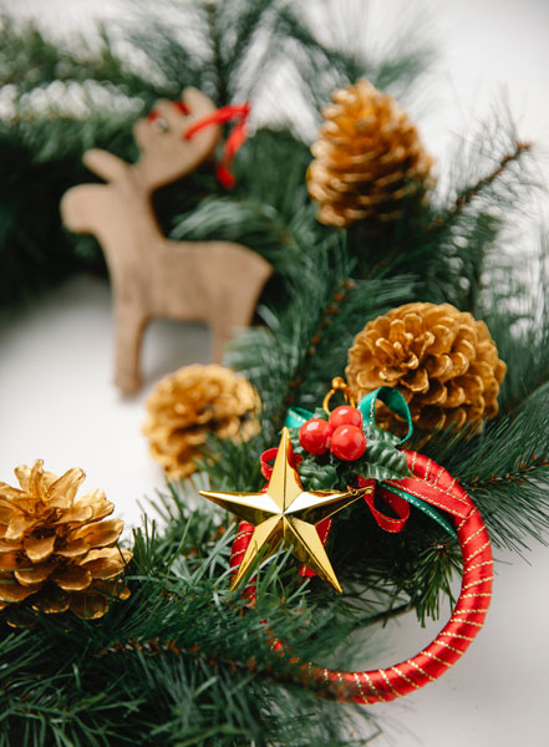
Please work out how wide the pine cone at [430, 365] is. (Unit: millimeters)

42mm.

Before I do anything, I need to know how wide the gold star ornament at [286, 516] is. (Unit: millimeters)

43mm.

Teleop here, how wide is the wooden reindeer ornament at [153, 253] so I can set the jaws? (Unit: millimeters)

74mm.

Which is farther out, the wooden reindeer ornament at [153, 253] or the gold star ornament at [286, 516]?

The wooden reindeer ornament.

Set the gripper width for the curved red cane decoration: how wide is it? (Unit: millimeters)

67mm.

